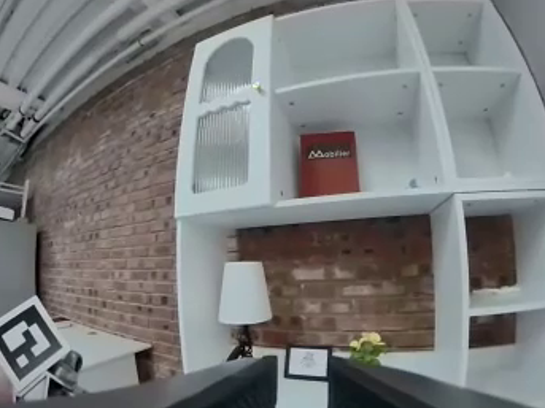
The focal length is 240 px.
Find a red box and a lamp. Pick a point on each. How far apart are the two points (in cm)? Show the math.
Red box: pixel (328, 165), depth ≈ 70.2 cm
Lamp: pixel (243, 307), depth ≈ 63.9 cm
Gap across the image ≈ 47.3 cm
Depth gap = 70.2 - 63.9 = 6.3 cm
Total distance = √(gap across the image² + depth gap²) = √(47.3² + 6.3²) = 47.7 cm
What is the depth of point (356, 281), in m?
0.792
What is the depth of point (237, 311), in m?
0.634
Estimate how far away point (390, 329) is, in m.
0.749
